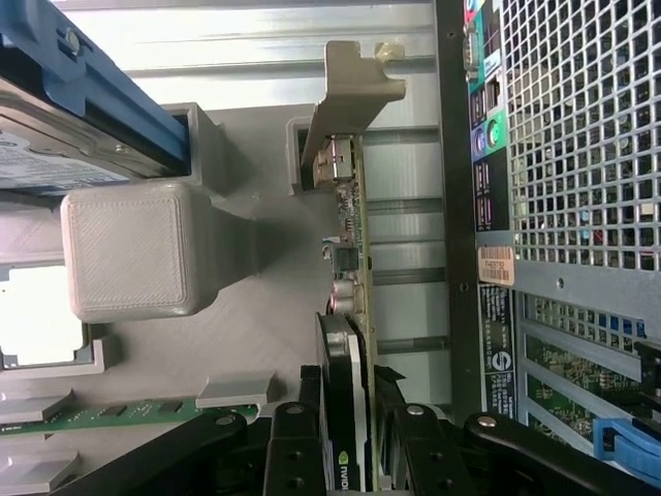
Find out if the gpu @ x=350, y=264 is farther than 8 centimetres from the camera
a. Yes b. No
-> a
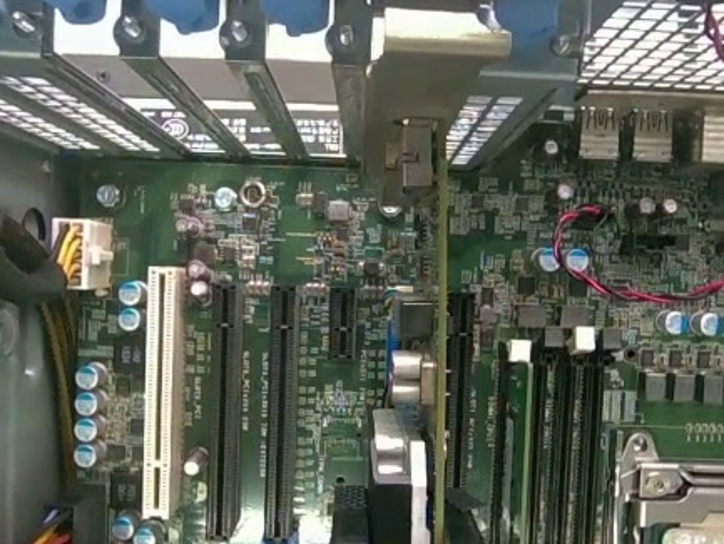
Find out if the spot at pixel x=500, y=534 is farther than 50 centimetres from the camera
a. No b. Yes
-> a
